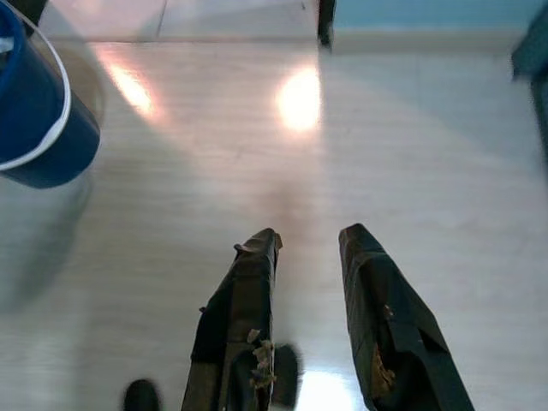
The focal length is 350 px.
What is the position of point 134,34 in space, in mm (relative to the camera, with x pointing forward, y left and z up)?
(950, 386, 453)

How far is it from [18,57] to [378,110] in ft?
2.346

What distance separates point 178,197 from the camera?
0.780m

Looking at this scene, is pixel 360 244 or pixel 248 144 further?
pixel 248 144

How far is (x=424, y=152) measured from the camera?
795 millimetres

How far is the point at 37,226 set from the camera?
0.809 meters

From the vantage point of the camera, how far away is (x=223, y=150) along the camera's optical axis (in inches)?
31.56

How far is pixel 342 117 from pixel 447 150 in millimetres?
250

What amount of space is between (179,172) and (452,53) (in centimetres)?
72.6

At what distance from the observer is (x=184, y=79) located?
0.884 meters

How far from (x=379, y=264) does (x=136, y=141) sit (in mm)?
841

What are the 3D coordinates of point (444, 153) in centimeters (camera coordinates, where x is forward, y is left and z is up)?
(79.5, -38.8, 10.6)

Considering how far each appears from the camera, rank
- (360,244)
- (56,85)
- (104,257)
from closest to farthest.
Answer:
(360,244) < (56,85) < (104,257)

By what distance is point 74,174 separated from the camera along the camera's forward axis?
80.7 centimetres

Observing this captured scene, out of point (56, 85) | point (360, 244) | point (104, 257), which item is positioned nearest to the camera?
point (360, 244)

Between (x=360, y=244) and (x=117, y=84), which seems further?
(x=117, y=84)

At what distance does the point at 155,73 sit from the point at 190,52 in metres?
0.109

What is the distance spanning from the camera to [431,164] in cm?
78.5

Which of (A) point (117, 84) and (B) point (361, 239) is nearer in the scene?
(B) point (361, 239)

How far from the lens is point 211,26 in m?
0.953

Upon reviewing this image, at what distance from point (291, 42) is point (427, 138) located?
42.9 cm

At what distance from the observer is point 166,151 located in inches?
31.97

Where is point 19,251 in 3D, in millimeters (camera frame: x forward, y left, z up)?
(805, 594, -119)
